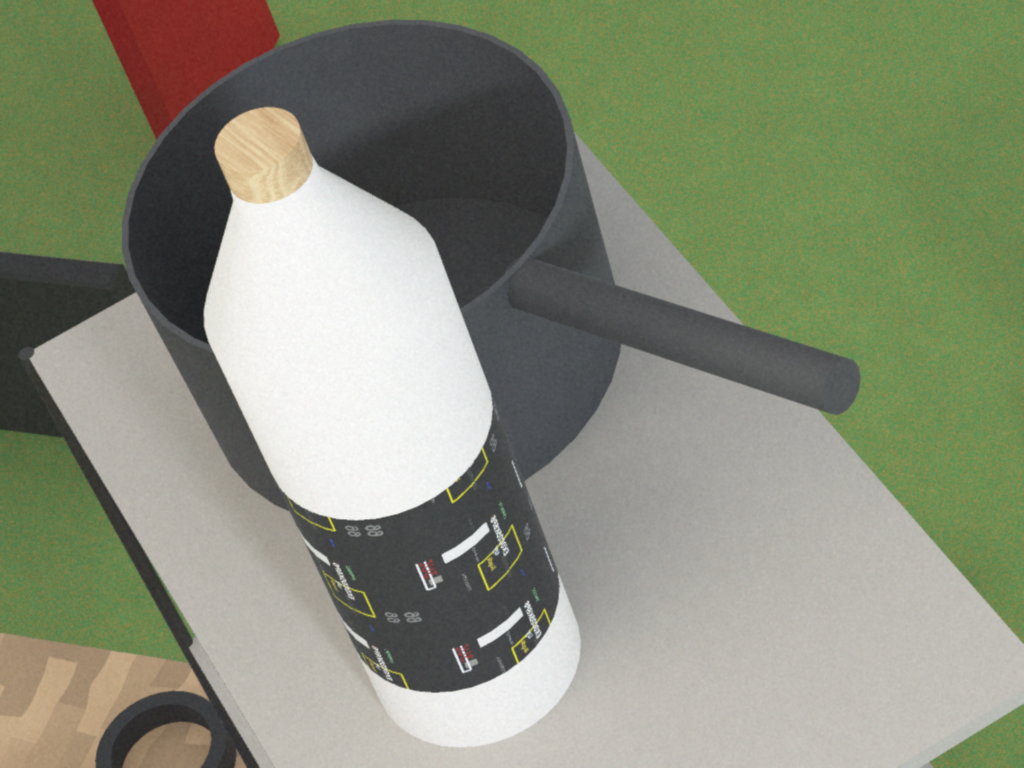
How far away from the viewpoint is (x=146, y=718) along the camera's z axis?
2169 millimetres

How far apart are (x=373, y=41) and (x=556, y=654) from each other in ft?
1.006

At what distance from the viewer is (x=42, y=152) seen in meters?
3.804

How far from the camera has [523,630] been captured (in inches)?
45.77

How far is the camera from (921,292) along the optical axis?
10.854 feet

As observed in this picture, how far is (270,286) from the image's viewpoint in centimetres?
101.6

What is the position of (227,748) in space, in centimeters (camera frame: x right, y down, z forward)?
(-20.5, 26.2, 212.9)

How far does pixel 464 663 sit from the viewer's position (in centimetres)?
115.7

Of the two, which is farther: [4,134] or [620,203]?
[4,134]

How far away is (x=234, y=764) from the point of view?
2141 mm

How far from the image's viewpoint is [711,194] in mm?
3480

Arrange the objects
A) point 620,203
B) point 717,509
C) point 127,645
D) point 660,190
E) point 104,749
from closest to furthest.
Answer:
point 717,509
point 620,203
point 104,749
point 127,645
point 660,190

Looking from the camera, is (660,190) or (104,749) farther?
(660,190)

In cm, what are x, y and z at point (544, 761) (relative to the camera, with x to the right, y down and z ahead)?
(1.3, 15.2, 118.7)

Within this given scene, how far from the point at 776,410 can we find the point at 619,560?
99mm

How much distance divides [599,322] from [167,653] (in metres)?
2.124

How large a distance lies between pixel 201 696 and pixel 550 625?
3.336 ft

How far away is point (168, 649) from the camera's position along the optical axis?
3.233 meters

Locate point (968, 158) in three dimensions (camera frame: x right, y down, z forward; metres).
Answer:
(0.528, -0.261, 3.421)

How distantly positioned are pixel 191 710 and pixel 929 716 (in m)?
1.081

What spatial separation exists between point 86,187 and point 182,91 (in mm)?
217

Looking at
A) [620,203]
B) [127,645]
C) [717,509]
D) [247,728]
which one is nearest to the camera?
[717,509]
